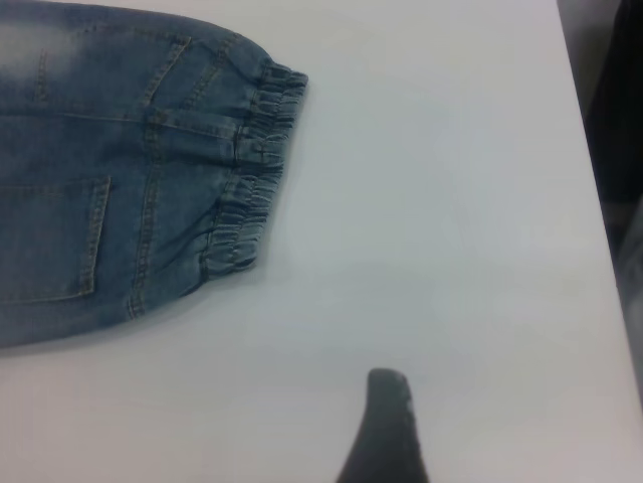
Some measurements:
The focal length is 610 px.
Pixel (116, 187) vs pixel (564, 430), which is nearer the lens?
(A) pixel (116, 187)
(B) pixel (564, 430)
B
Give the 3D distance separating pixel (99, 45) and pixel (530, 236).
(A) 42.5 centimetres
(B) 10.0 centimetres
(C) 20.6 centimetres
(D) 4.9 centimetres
A
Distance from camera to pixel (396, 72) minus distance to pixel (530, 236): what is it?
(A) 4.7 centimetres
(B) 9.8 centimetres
B
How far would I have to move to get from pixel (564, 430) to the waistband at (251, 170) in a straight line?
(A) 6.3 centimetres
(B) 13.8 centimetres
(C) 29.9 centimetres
C
